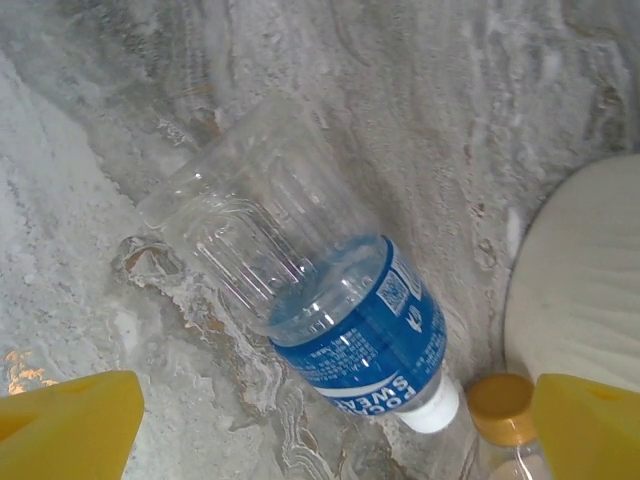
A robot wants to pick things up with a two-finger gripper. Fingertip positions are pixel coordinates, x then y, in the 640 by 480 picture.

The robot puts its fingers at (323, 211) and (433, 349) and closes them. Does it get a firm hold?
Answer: Yes

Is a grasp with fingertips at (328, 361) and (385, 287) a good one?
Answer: No

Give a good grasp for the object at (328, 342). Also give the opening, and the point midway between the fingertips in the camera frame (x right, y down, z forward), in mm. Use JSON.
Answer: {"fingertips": [[278, 396], [416, 253]], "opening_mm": 85, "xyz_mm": [12, 34, 167]}

